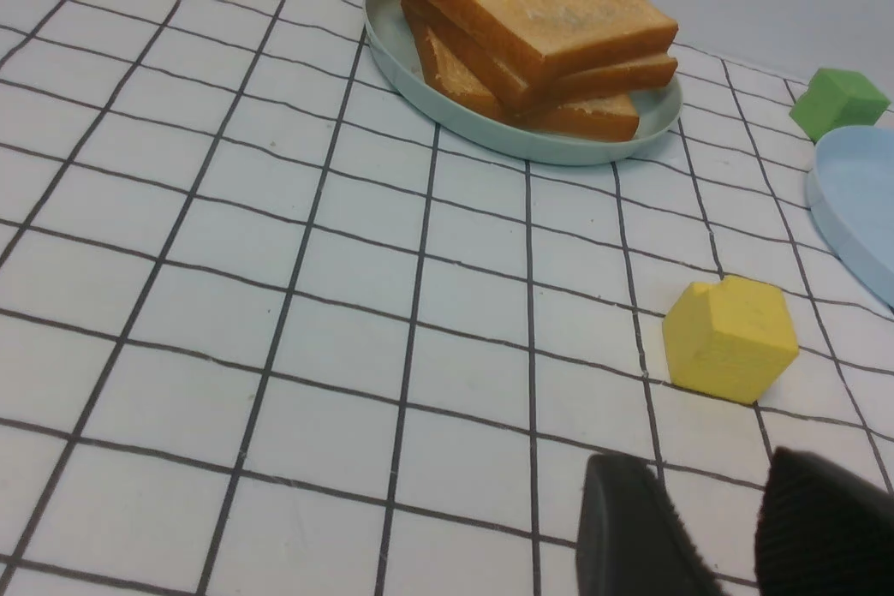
- the yellow cube at [727, 338] physical width: 5.2 cm
